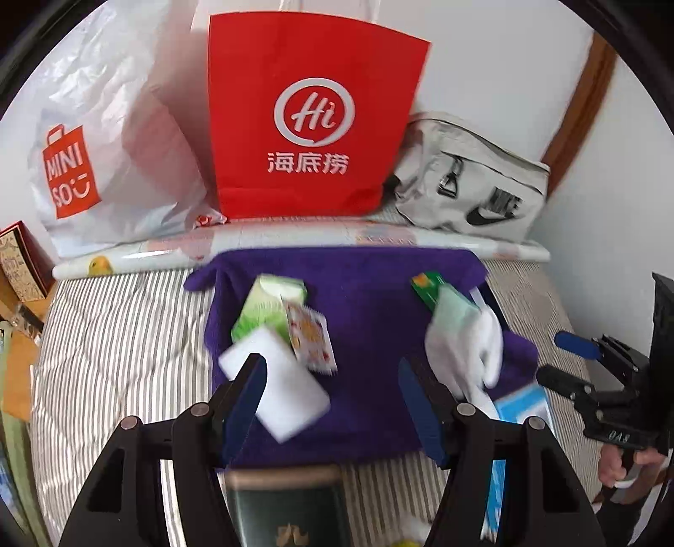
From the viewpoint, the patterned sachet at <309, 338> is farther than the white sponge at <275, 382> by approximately 47 millimeters.
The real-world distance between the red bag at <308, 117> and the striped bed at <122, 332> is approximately 309 millimeters.
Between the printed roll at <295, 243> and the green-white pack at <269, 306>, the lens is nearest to the green-white pack.
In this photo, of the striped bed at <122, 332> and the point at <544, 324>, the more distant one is the point at <544, 324>.
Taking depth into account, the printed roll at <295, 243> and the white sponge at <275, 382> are 154 millimeters apart.
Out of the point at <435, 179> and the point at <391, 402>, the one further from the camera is the point at <435, 179>.
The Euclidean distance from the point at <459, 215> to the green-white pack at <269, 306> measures 302 millimeters.
